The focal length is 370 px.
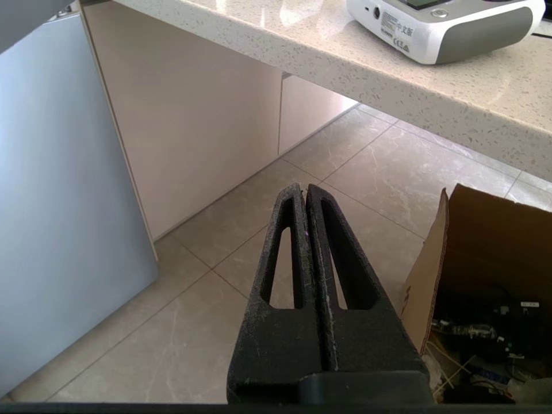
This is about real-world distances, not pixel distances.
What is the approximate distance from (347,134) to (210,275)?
97.3 cm

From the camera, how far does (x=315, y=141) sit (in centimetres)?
170.6

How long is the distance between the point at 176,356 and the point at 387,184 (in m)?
1.04

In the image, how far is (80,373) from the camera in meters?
0.95

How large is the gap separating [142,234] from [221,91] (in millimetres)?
459

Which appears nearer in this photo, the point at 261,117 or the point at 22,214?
the point at 22,214

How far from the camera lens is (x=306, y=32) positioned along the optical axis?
0.42m

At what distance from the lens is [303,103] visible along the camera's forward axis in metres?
1.46

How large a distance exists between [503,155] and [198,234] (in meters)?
1.09

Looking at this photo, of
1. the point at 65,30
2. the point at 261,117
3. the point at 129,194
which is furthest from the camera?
the point at 261,117

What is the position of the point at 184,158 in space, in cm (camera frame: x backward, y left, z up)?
(-109.7, 27.0, 14.1)

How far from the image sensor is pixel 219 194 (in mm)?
1323

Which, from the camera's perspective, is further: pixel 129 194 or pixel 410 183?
pixel 410 183

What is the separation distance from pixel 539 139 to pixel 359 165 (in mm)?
1328

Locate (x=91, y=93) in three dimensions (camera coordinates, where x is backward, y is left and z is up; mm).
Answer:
(-704, 352, 216)

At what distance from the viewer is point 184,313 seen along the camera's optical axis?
3.569 ft

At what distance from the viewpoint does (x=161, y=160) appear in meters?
1.03

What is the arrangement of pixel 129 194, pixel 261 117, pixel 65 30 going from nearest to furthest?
pixel 65 30, pixel 129 194, pixel 261 117

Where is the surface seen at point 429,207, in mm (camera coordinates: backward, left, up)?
(-1452, -596, -1)

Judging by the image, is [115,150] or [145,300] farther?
[145,300]

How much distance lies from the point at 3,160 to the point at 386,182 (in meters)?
1.30

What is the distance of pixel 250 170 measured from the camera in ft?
4.59

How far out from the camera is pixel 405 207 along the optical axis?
1.44 metres
